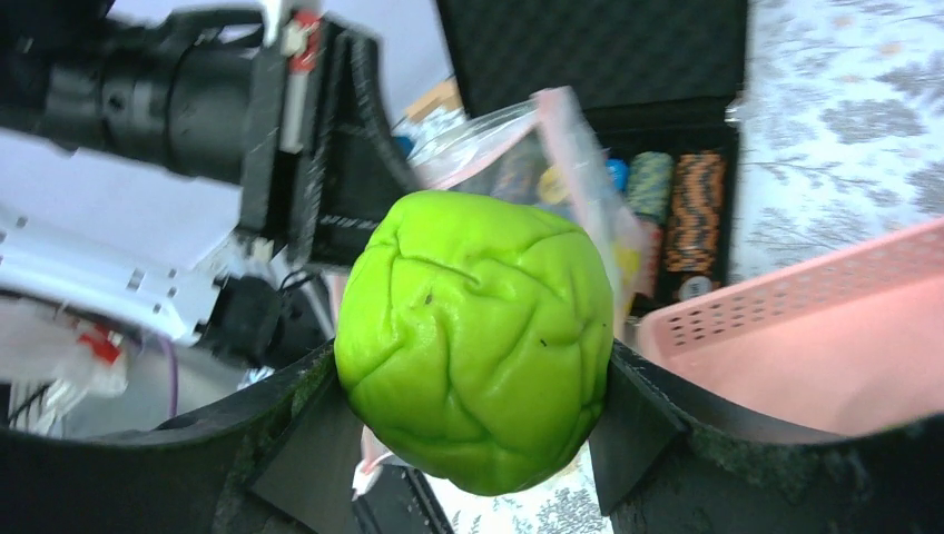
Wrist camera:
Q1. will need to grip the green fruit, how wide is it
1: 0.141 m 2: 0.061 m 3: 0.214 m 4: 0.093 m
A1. 2: 0.061 m

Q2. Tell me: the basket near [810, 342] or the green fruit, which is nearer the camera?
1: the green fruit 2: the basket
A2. 1: the green fruit

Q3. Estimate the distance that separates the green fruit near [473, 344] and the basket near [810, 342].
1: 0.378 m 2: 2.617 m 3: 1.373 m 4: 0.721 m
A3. 1: 0.378 m

